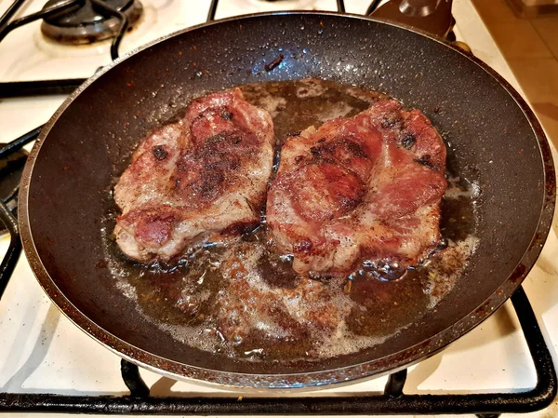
The real-world width of the pan rim is close to 22.6 cm.
Side to side, the width of the pork steak near column 360, row 191 is about 9.3 cm.
The distance from the camera to the pan rim is 28.3 cm.
A string stretched from the pork steak near column 360, row 191 to the pan rim near column 294, row 376 would measure 12.6 cm.
The distance from the camera to the pork steak near column 360, row 191 is 37.0 cm.
